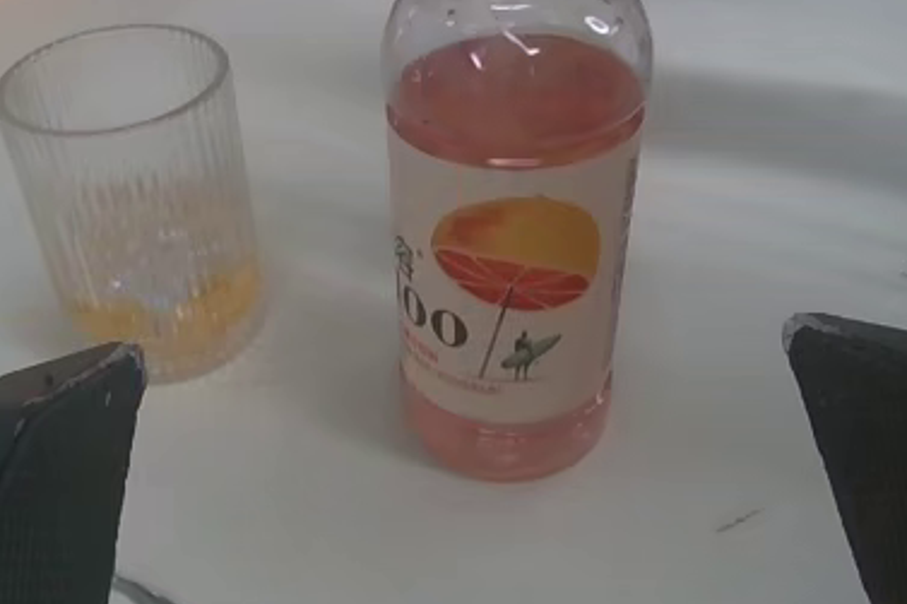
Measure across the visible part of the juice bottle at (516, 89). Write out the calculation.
Physical size ≈ 5.5 cm
Endpoints: (390, 89), (645, 89)
Size in the image = 645 - 390 = 255 px
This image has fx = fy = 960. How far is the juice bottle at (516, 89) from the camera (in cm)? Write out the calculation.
Depth = focal length · physical size / size in the image = 960 · 5.5 / 255 = 20.7 cm
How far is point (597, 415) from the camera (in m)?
0.26
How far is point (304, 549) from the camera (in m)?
0.25
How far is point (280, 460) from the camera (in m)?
0.28
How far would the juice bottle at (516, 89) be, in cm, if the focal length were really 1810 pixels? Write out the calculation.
Depth = focal length · physical size / size in the image = 1810 · 5.5 / 255 = 39.0 cm
